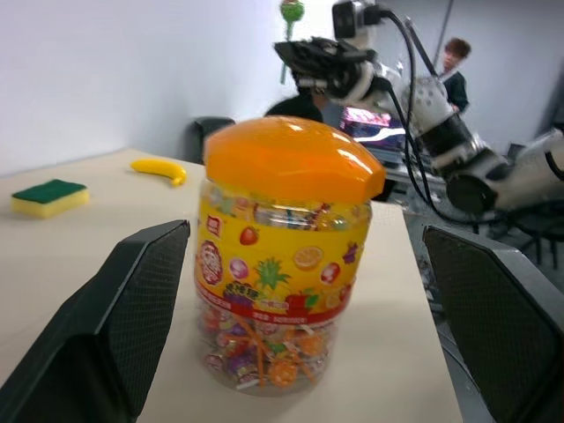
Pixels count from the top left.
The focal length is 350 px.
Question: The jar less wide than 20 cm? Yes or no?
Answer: yes

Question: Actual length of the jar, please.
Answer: 20.7 cm

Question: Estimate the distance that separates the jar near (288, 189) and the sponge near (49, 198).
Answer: 45.1 cm

